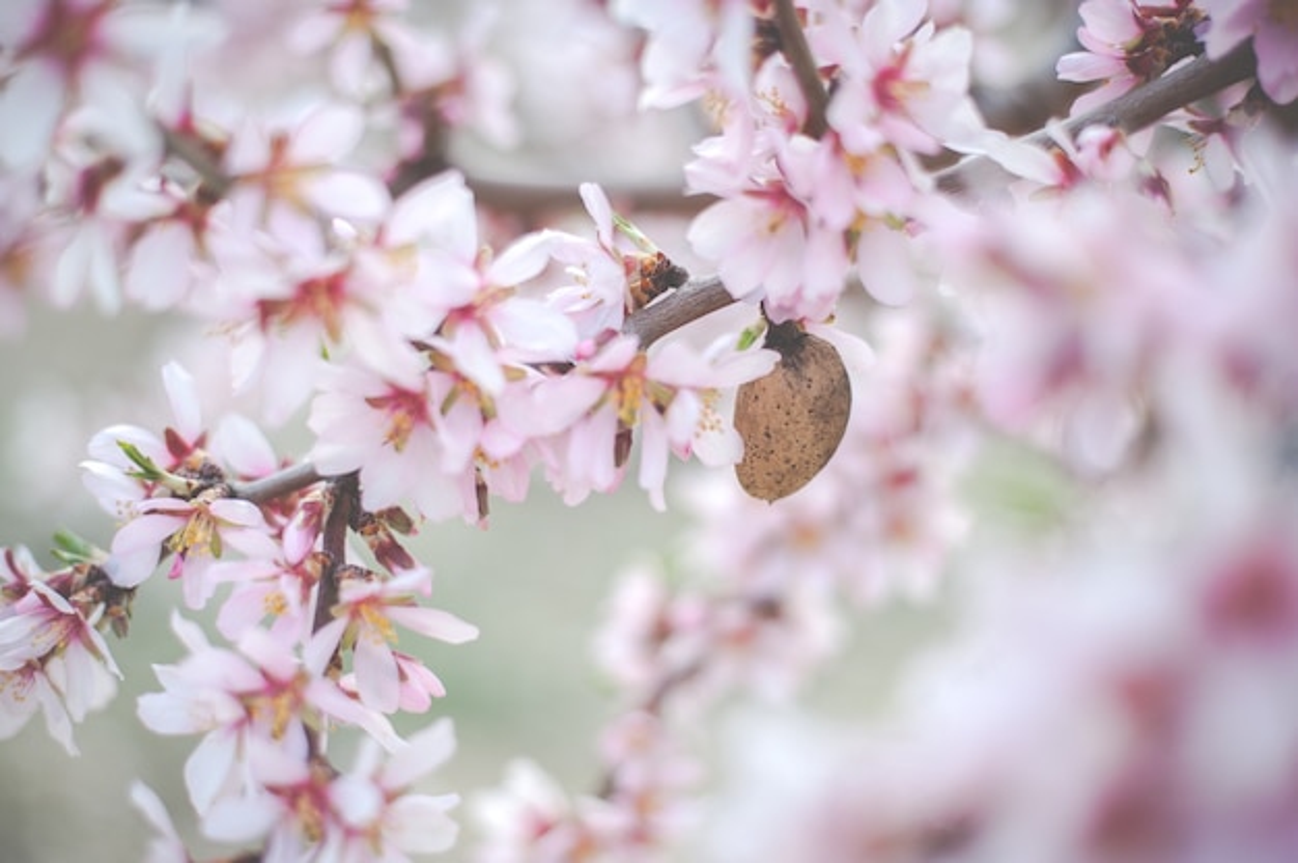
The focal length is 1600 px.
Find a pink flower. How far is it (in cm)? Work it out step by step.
Pixel: (247, 706)
Opposite edges: (139, 716), (382, 716)
Size in the image = 382 − 139 = 243 px
Real size ≈ 4.4 cm
Depth = focal length × real size ÷ size in the image = 1600 × 4.4 ÷ 243 = 29.0 cm
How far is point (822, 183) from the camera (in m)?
0.292
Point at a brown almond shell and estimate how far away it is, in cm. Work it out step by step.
Pixel: (793, 415)
Opposite edges: (766, 498), (815, 337)
Size in the image = √((815 − 766)² + (498 − 337)²) = 168 px
Real size ≈ 3.4 cm
Depth = focal length × real size ÷ size in the image = 1600 × 3.4 ÷ 168 = 32.4 cm
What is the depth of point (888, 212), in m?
0.294
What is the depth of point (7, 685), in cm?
31.3
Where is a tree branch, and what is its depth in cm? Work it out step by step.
Pixel: (990, 175)
Opposite edges: (623, 330), (1251, 57)
Size in the image = √((1251 − 623)² + (330 − 57)²) = 685 px
Real size ≈ 13.2 cm
Depth = focal length × real size ÷ size in the image = 1600 × 13.2 ÷ 685 = 30.8 cm
